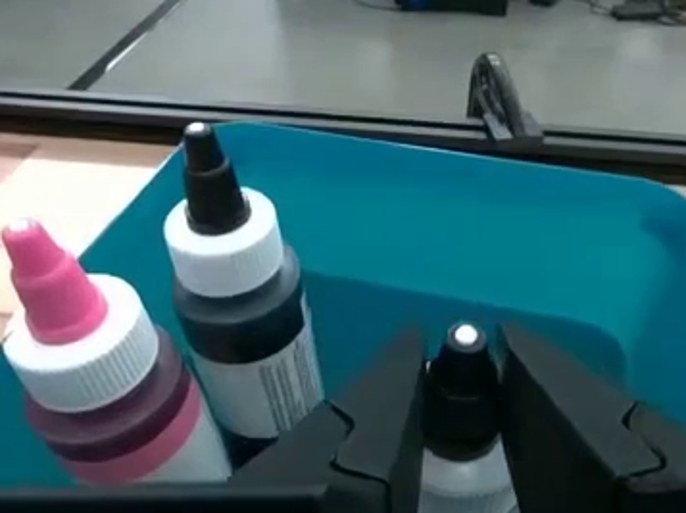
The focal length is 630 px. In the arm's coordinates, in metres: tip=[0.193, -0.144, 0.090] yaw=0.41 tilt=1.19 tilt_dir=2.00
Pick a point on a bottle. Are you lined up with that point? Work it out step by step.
Bottle: pixel (116, 408)
Where the gripper would land, going straight down: (475, 356)
Gap right in the image ≈ -0.074 m
Gap up in the image ≈ 0.006 m (measured in the arm's xy plane; from this camera angle, the point appears below the landing spot)
Image right, in the arm's axes = (cos(yaw), sin(yaw)) = (cos(0.41), sin(0.41)) = (0.917, 0.399)
Image up, in the arm's axes = (-sin(yaw), cos(yaw)) = (-0.399, 0.917)
Move = gap right × image right + gap up × image up = -0.074 × (0.917, 0.399) + 0.006 × (-0.399, 0.917) = (-0.070, -0.024) m
Target = tip + move = (0.193, -0.144) + (-0.070, -0.024) = (0.123, -0.168) m
Distance to move = √((-0.070)² + (-0.024)²) = 0.074 m
Lined up (within 0.02 m)? 0.074 ≥ 0.02, so no
